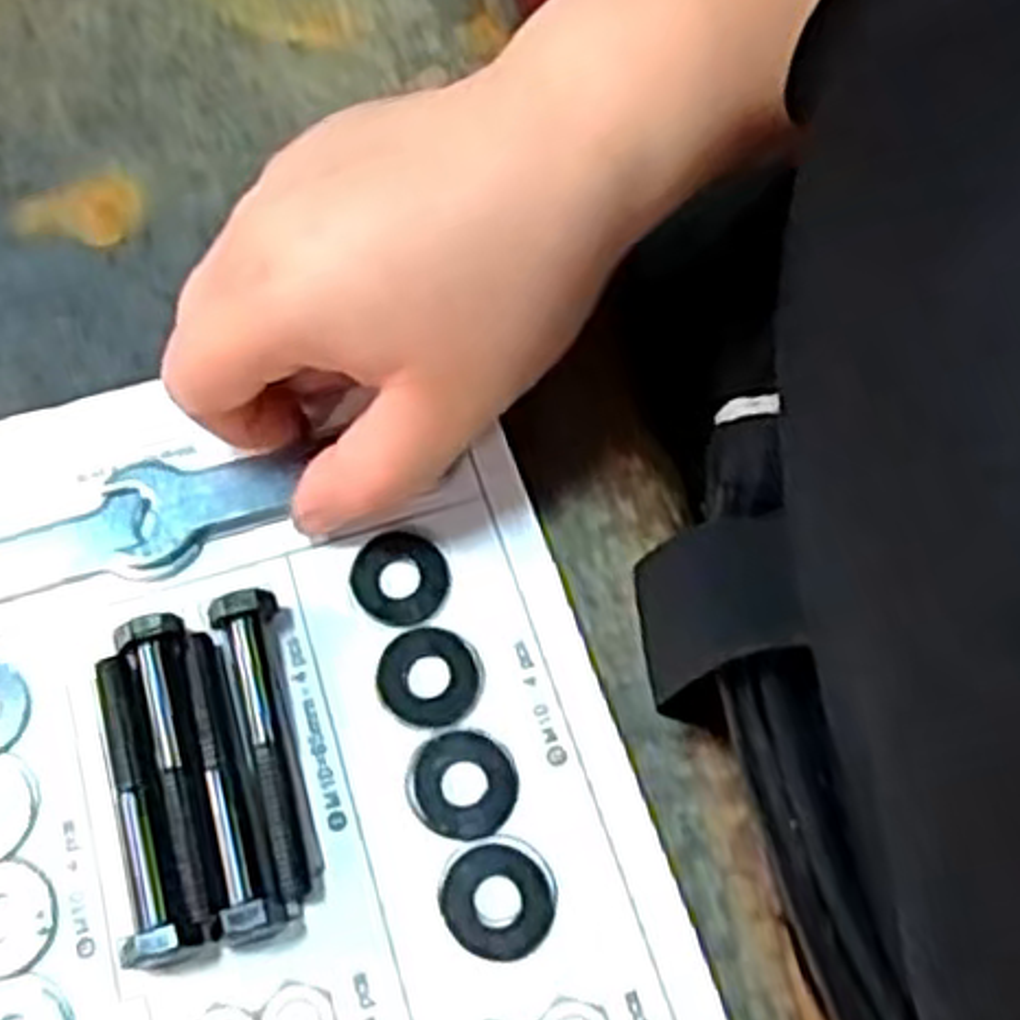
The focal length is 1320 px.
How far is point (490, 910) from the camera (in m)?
0.293
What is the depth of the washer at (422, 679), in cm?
32.1
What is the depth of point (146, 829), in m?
0.301
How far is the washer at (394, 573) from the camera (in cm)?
33.5
